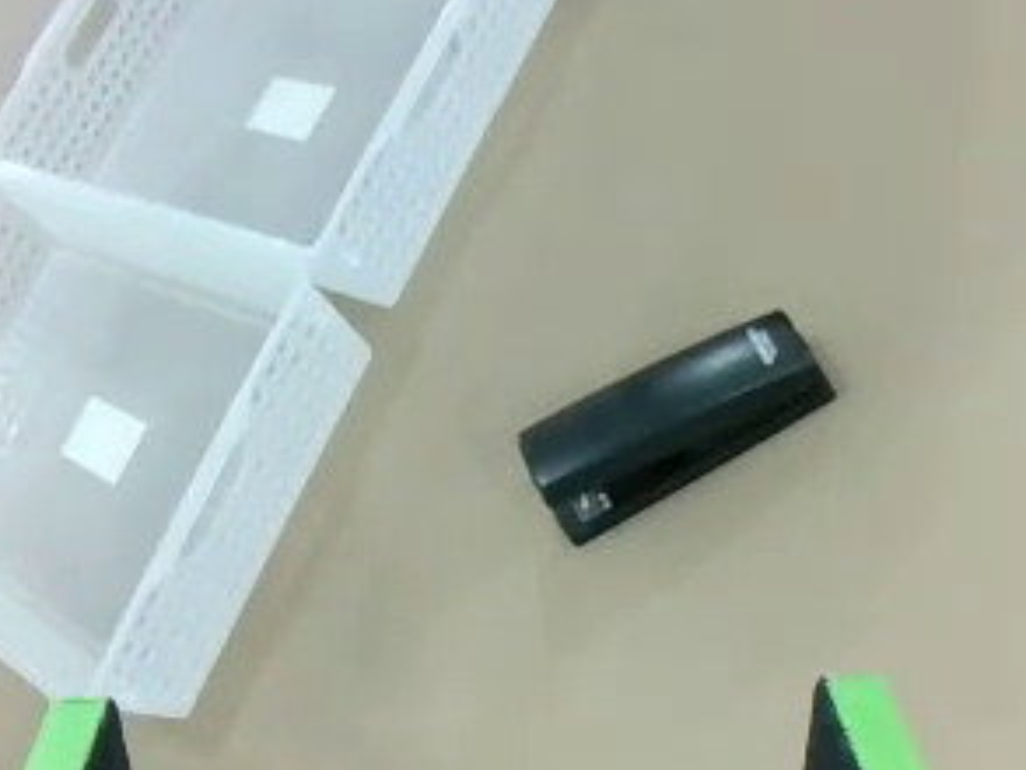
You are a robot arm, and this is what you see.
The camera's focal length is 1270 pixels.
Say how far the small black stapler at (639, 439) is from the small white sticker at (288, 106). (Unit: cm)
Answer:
32.8 cm
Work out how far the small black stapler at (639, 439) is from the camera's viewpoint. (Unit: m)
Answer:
0.459 m
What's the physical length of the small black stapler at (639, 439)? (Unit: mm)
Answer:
111 mm
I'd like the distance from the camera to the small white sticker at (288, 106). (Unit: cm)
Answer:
69.2 cm
